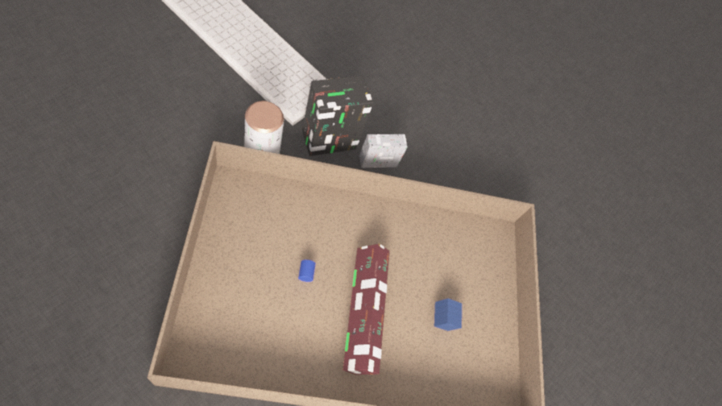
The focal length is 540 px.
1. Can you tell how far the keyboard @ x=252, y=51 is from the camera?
The depth is 1118 millimeters.
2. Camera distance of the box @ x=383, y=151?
Somewhere near 1014 millimeters.
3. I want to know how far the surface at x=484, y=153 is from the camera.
Roughly 1142 millimeters.
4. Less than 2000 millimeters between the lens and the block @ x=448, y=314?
Yes
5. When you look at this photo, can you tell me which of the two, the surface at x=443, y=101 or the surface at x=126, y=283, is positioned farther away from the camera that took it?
Looks like the surface at x=443, y=101.
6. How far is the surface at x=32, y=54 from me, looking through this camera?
The camera is 1026 millimeters from the surface at x=32, y=54.
